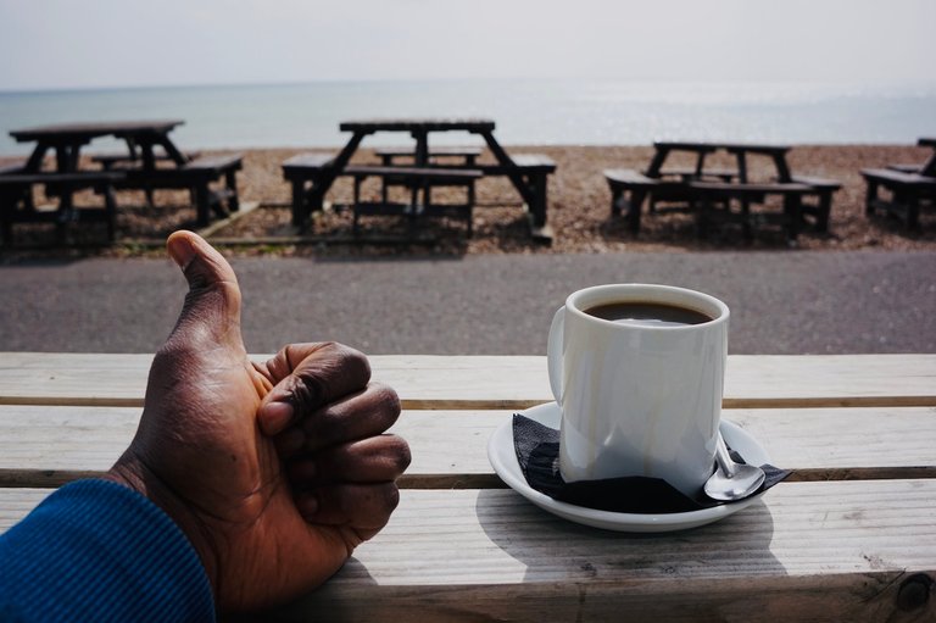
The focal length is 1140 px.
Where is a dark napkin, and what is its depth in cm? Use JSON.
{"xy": [608, 489], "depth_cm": 60.3}
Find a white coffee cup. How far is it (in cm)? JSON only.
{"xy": [639, 387], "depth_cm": 59.7}
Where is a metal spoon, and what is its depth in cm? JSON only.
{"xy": [731, 477], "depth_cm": 62.8}
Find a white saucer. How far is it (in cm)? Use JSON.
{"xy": [607, 517], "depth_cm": 59.1}
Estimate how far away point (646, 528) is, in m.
0.594
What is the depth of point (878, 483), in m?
0.661
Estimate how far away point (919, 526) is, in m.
0.616
